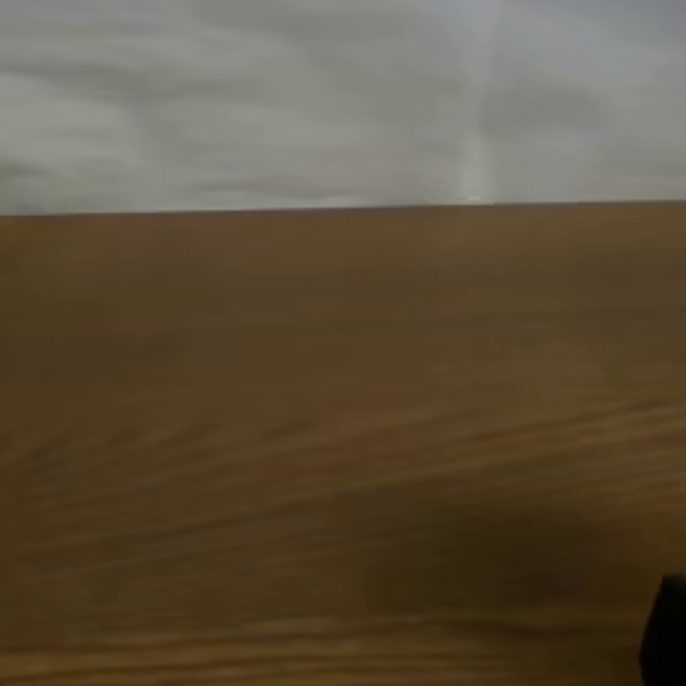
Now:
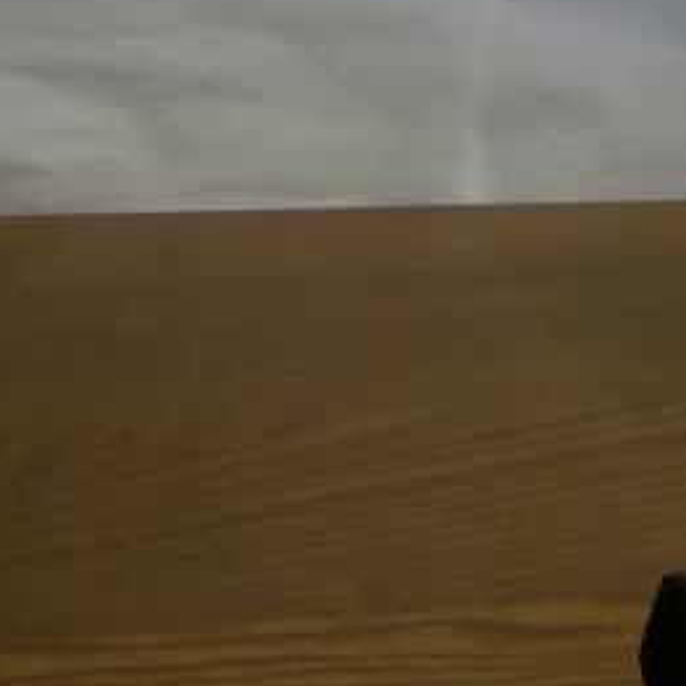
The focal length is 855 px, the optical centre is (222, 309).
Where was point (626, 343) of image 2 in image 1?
[626, 343]
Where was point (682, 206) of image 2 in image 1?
[680, 206]
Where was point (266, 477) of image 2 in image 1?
[266, 477]
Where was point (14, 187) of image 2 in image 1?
[13, 188]
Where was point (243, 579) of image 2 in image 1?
[243, 579]
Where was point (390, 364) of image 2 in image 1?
[389, 364]
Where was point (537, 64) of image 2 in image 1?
[536, 64]
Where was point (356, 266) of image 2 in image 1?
[355, 267]
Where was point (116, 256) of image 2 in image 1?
[116, 256]
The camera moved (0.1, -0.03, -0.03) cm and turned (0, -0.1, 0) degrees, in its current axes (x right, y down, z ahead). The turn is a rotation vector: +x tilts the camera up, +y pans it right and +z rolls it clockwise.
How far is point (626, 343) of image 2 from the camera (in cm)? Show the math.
Match in image 1: (626, 343)
Lens distortion: small
Corrected for the turn = (626, 343) rotated by (0, 0.1, 0) degrees = (628, 343)
Parallax in x = 628 - 626 = 2 px, too small to triangulate
Depth by eye ≈ 49.4 cm
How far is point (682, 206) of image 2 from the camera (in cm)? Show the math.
Match in image 1: (680, 206)
Lens distortion: small
Corrected for the turn = (680, 206) rotated by (0, 0.1, 0) degrees = (682, 206)
Parallax in x = 682 - 682 = 0 px, too small to triangulate
Depth by eye ≈ 67.8 cm
